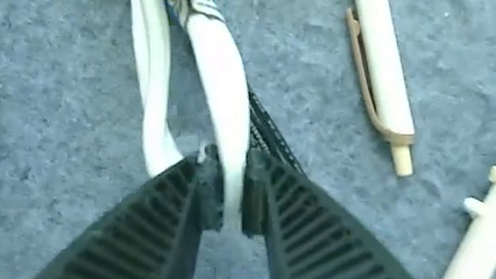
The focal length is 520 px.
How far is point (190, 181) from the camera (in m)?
0.12
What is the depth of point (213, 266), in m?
0.18
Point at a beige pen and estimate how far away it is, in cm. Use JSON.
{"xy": [374, 28], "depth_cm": 17.1}
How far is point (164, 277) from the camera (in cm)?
8.7
